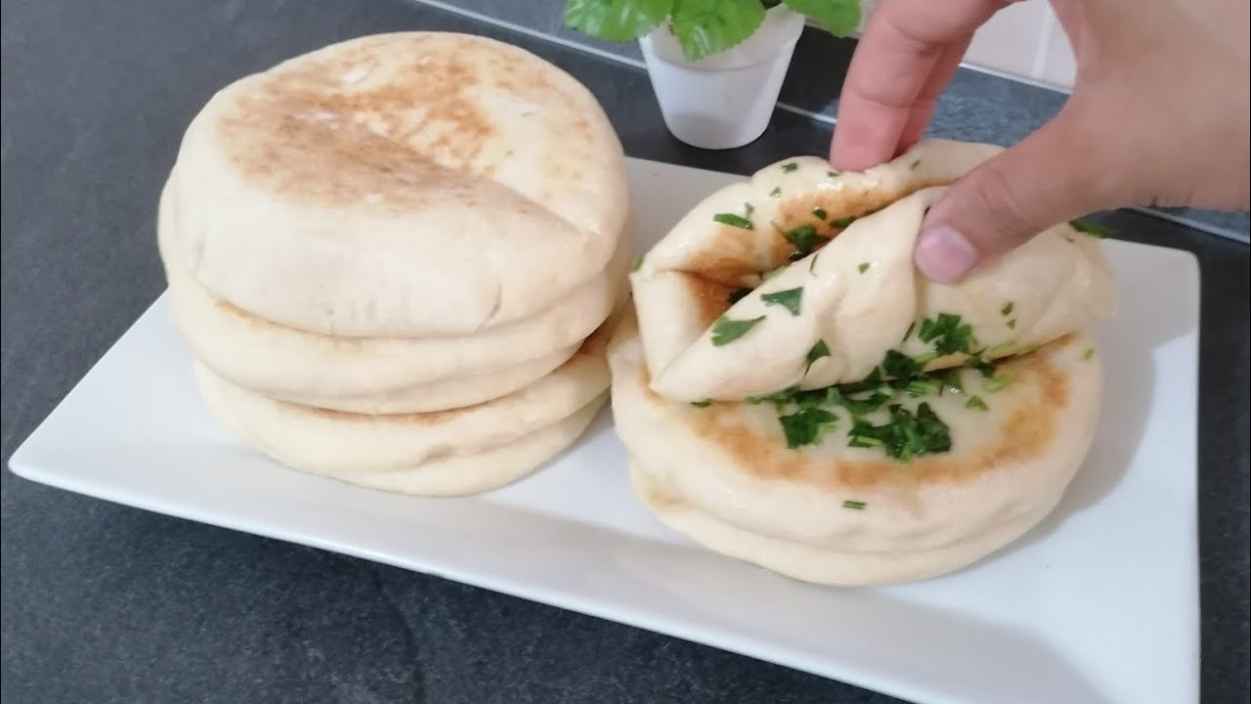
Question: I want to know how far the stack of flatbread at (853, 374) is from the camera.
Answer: 36.3 centimetres.

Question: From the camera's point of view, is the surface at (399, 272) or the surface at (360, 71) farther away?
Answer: The surface at (360, 71).

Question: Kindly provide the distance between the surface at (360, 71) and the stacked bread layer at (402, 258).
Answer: 9.2 centimetres.

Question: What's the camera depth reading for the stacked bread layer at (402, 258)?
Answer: 34.6 centimetres.

